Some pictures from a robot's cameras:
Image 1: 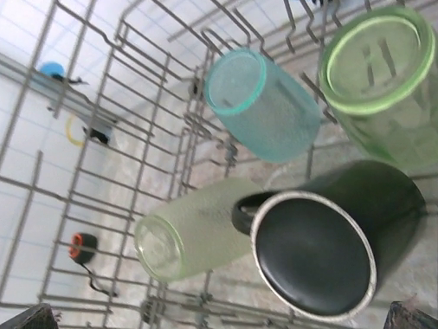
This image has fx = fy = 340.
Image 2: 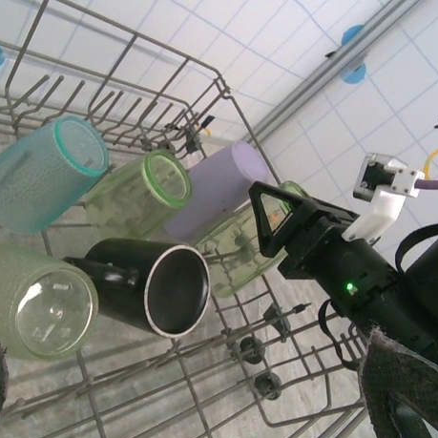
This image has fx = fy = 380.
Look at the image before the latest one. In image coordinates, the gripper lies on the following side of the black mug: left.
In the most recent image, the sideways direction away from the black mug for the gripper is right.
